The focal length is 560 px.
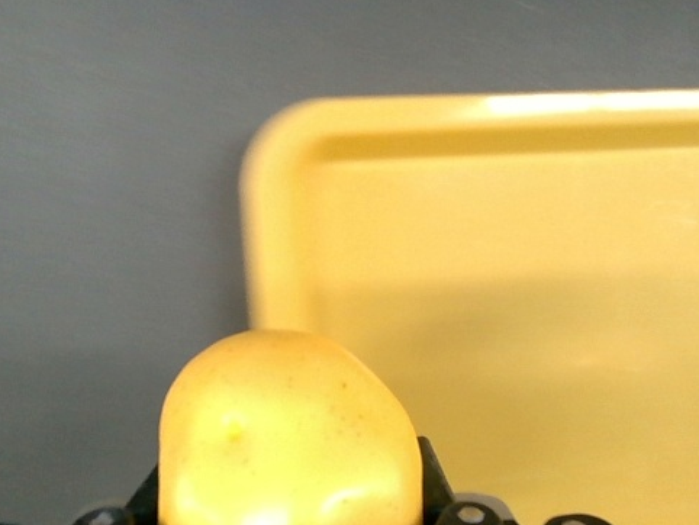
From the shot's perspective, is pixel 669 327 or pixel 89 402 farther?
pixel 669 327

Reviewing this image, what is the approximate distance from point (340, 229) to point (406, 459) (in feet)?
0.527

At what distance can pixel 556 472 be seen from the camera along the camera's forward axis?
299mm

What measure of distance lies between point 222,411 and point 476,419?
202mm

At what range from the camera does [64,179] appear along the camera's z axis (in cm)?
25.1

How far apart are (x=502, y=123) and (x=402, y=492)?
0.187 meters

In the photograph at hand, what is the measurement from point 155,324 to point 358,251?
0.102 metres

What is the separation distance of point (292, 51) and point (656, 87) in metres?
0.185

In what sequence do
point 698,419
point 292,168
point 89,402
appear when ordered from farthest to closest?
point 698,419
point 89,402
point 292,168

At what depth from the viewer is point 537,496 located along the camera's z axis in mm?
299

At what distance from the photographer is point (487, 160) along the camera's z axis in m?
0.277

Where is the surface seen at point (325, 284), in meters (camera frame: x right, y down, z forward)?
(-0.011, 0.011, 0.268)

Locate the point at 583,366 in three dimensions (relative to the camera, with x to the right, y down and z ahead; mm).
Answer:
(123, 54, 295)

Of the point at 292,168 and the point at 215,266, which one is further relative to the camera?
the point at 215,266

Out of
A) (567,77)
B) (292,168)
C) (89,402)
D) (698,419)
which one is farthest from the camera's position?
(698,419)

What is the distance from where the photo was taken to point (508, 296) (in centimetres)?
28.4

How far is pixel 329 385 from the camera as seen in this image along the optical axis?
0.396ft

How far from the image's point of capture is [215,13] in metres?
0.254

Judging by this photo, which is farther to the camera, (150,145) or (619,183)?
(619,183)

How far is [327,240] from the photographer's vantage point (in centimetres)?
26.7

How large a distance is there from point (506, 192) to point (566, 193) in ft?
0.104

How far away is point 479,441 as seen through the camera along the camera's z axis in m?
0.289

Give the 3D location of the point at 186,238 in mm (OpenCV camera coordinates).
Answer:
(-76, -11, 261)
